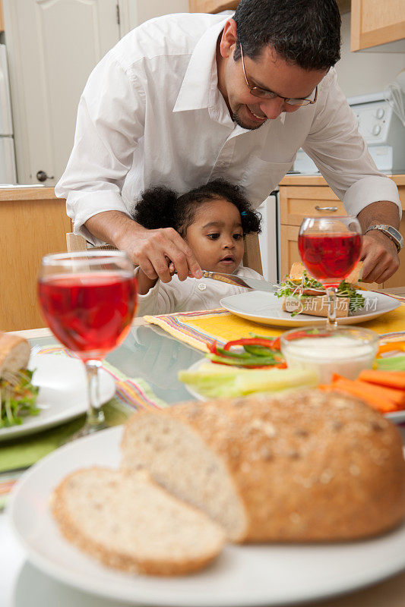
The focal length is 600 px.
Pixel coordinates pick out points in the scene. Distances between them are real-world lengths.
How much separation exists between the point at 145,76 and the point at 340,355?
1.36 m

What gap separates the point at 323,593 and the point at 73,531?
168 mm

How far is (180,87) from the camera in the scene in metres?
1.88

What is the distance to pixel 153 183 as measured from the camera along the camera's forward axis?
6.79ft

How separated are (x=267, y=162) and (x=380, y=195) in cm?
41

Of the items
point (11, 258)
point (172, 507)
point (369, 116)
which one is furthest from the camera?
point (369, 116)

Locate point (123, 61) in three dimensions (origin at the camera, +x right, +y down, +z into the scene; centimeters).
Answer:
(-24, -72, 179)

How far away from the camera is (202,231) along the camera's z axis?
2.00 m

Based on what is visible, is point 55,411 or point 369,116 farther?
point 369,116

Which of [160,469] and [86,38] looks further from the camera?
[86,38]

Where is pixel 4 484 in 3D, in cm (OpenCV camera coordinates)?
(-19, 17, 57)

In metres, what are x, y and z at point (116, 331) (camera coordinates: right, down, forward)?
(-0.09, 0.03, 0.60)

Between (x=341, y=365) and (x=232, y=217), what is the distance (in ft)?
4.51

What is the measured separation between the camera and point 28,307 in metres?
3.06

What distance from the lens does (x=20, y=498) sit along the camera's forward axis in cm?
46

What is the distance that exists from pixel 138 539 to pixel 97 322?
9.8 inches

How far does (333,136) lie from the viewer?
7.19 ft

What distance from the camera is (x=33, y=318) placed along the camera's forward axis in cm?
310

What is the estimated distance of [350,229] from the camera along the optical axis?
40.0 inches

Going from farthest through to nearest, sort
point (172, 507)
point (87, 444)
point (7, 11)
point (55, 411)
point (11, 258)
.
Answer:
point (7, 11) > point (11, 258) > point (55, 411) > point (87, 444) > point (172, 507)

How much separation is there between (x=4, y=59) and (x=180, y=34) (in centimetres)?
340

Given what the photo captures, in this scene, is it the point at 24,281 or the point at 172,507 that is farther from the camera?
the point at 24,281

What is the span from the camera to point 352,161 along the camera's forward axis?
2.20 meters
